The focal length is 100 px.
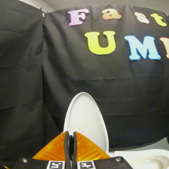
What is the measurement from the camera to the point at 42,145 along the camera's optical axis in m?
0.830

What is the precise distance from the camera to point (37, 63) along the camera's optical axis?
925mm

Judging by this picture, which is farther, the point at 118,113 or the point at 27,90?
the point at 118,113

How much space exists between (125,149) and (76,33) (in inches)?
61.80

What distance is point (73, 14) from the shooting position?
995 mm

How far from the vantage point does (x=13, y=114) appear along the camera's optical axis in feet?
2.107

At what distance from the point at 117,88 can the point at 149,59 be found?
49.1cm

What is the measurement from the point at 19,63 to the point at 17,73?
0.111m

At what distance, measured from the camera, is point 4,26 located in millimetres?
557

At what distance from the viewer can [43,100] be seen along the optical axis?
969 mm

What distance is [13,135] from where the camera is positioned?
598 mm

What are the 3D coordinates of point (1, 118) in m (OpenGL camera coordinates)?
(-0.594, -0.274, -0.546)

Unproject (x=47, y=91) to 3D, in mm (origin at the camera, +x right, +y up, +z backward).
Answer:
(-360, -76, -964)

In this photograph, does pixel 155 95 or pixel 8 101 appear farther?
pixel 155 95

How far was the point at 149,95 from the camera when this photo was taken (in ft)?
2.910

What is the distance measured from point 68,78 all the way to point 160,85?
950mm
